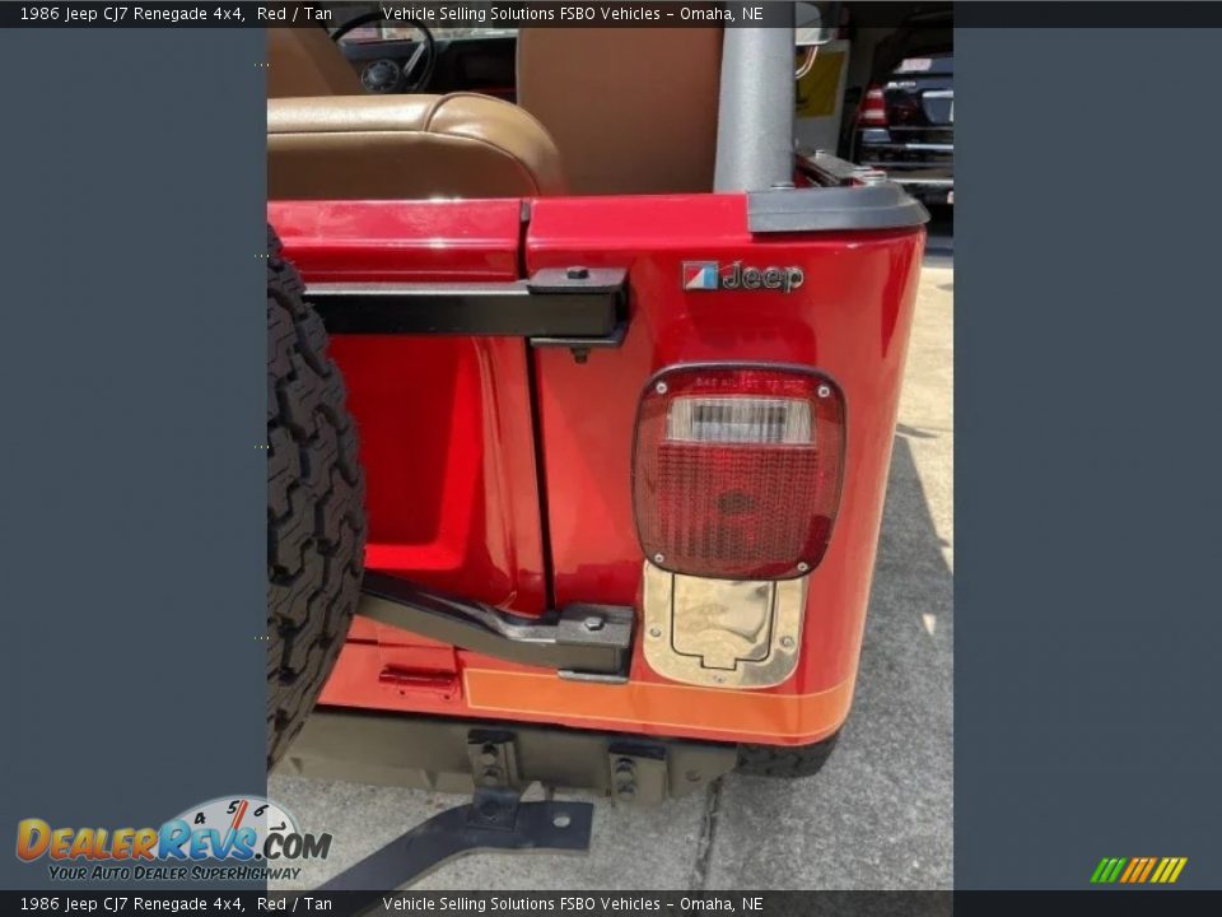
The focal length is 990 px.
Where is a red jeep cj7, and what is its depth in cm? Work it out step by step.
Pixel: (573, 412)
Edges: (560, 845), (579, 29)
Span in the image = √((579 - 560)² + (845 - 29)²) = 816 px
Real span ≈ 65.3 cm
Distance from the camera = focal length × real span / span in the image = 990 × 65.3 / 816 = 79.2 cm
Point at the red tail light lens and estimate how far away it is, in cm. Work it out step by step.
Pixel: (737, 471)
Edges: (689, 573), (783, 369)
Span in the image = √((783 - 689)² + (573 - 369)²) = 225 px
Real span ≈ 16.6 cm
Distance from the camera = focal length × real span / span in the image = 990 × 16.6 / 225 = 73.0 cm
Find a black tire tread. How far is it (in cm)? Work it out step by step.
Pixel: (306, 506)
Edges: (267, 227), (275, 762)
Span in the image = √((275 - 267)² + (762 - 227)²) = 535 px
Real span ≈ 36.9 cm
Distance from the camera = focal length × real span / span in the image = 990 × 36.9 / 535 = 68.3 cm
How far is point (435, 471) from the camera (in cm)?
82.0
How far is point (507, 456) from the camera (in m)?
0.793
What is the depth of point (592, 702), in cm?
87.7
